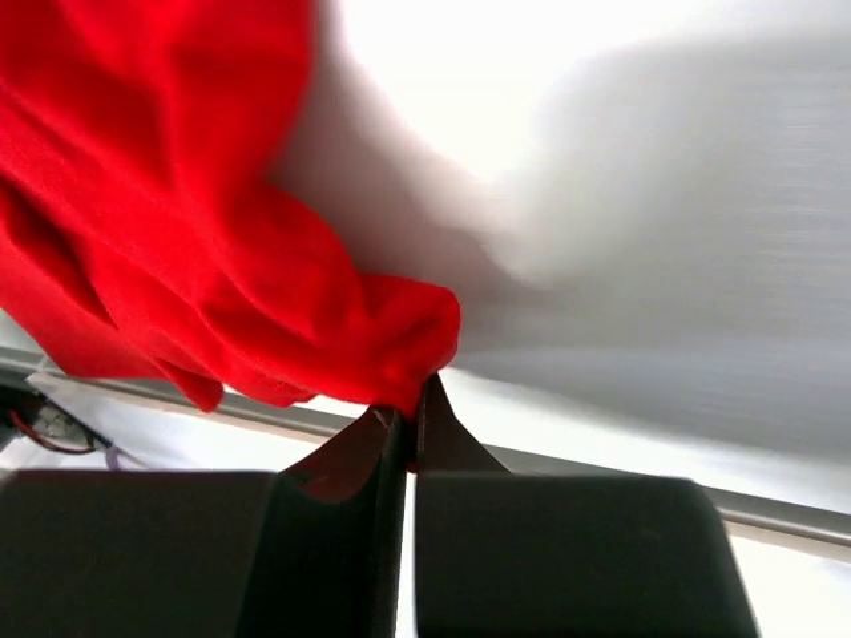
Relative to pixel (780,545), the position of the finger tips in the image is higher.
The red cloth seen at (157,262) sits 81 mm from the gripper's fingertips.
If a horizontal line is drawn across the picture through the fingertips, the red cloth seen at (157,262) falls above it.
